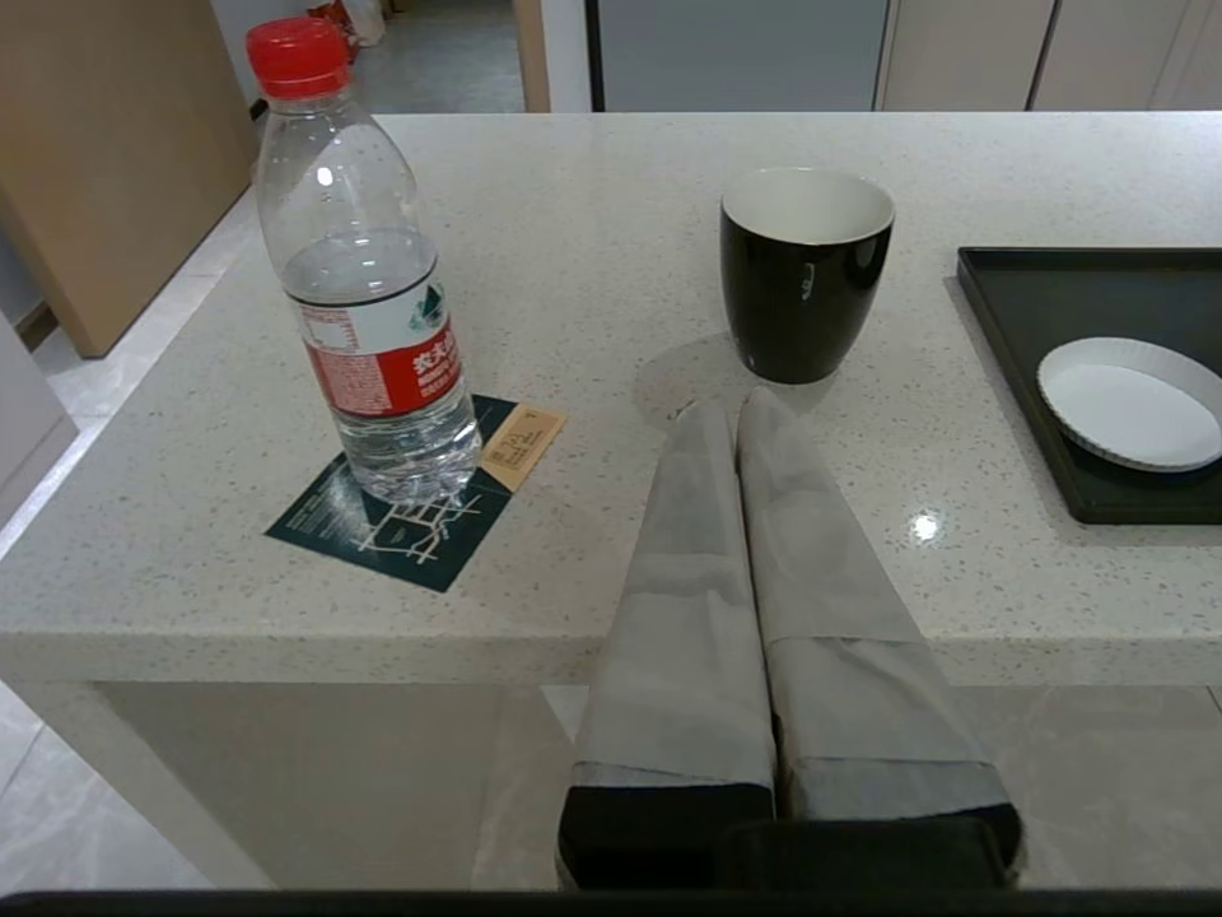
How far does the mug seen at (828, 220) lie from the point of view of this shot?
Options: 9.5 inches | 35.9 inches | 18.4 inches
18.4 inches
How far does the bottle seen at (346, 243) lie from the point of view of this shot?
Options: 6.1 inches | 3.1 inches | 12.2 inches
12.2 inches
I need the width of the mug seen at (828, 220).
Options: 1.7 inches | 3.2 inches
3.2 inches
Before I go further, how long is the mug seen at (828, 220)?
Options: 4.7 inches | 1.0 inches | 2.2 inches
4.7 inches
